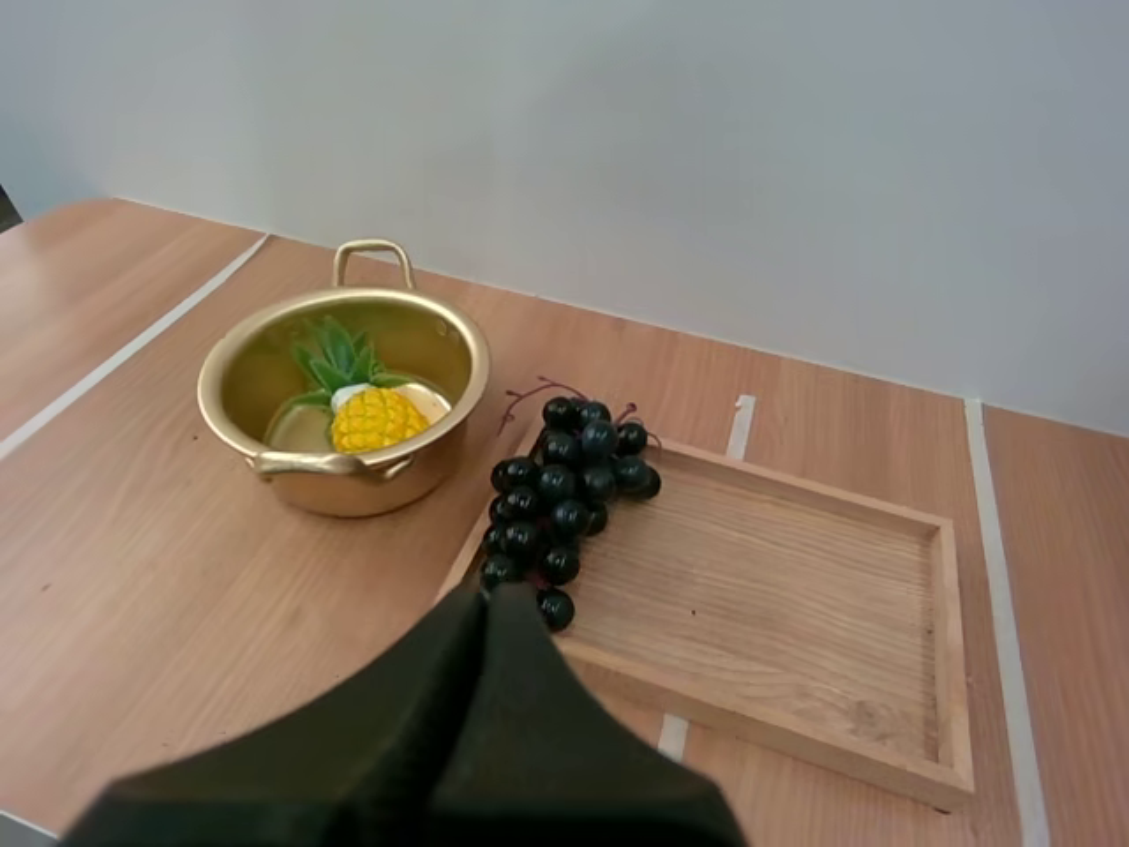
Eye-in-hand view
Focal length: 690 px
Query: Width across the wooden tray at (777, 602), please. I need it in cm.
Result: About 20.1 cm.
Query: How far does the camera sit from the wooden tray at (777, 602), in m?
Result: The depth is 0.375 m.
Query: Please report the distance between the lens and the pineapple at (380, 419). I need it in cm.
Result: It's 39.3 cm away.
